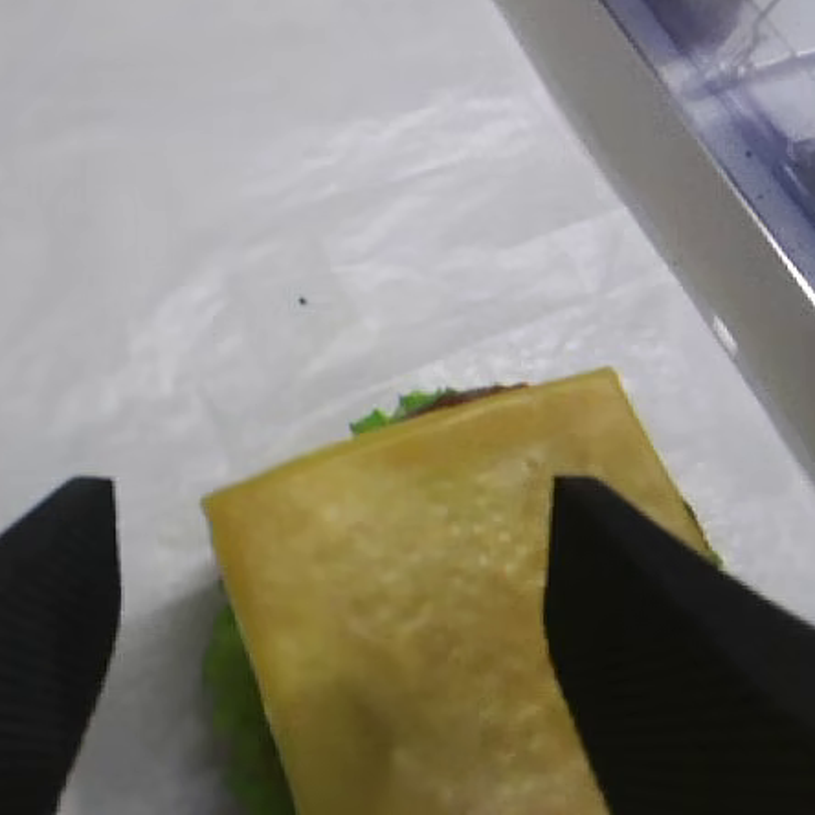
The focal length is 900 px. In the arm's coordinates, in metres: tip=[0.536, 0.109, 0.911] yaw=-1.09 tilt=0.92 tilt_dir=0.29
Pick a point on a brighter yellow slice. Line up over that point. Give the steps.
Brighter yellow slice: pixel (386, 557)
Where the gripper would land: (283, 604)
Error right in the image ~ 0.018 m
Error up in the image ~ 0.009 m
Image right, in the arm's axes = (cos(yaw), sin(yaw)) = (cos(-1.09), sin(-1.09)) = (0.462, -0.887)
Image up, in the arm's axes = (-sin(yaw), cos(yaw)) = (0.887, 0.462)
Move = error right * image right + error up * image up = 0.018 * (0.462, -0.887) + 0.009 * (0.887, 0.462) = (0.016, -0.012) m
Goal = tip + move = (0.536, 0.109) + (0.016, -0.012) = (0.552, 0.097) m
Length of the move = sqrt(0.016**2 + (-0.012)**2) = 0.02000 m
Lined up already (within 0.02 m)? 0.02000 >= 0.02, so no
